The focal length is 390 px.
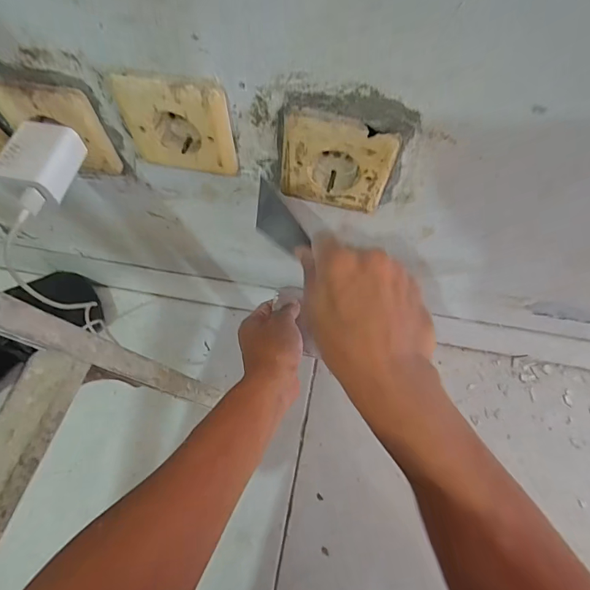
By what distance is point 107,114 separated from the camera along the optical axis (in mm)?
297

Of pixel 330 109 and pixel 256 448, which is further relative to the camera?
pixel 256 448

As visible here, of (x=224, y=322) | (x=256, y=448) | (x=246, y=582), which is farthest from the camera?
(x=224, y=322)

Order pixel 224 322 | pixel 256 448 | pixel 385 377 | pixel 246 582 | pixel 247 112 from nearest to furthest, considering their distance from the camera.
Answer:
pixel 385 377, pixel 247 112, pixel 256 448, pixel 246 582, pixel 224 322

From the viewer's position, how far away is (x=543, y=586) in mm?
204

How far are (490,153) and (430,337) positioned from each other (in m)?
0.13

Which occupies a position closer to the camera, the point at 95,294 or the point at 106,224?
the point at 106,224

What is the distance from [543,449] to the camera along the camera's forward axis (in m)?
0.50

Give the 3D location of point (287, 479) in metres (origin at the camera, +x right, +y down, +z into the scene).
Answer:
(-0.009, 0.228, 0.484)

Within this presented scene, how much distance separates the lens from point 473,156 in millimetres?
268

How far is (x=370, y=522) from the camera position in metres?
0.46

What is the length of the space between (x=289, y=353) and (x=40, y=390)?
0.658 feet

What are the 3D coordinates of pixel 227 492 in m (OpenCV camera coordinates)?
(-0.050, 0.147, 0.293)

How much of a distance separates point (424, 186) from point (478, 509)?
0.22 meters

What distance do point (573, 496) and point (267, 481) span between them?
371mm

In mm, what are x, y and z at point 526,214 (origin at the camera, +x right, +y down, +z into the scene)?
(185, -64, 313)

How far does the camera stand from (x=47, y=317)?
0.26 meters

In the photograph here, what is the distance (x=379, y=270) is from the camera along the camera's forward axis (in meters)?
0.26

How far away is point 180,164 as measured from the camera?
1.025 ft

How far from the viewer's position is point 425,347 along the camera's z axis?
10.54 inches

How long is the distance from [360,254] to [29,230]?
442 mm

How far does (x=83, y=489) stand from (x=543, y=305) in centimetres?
57.4

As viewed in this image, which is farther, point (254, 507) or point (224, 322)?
point (224, 322)
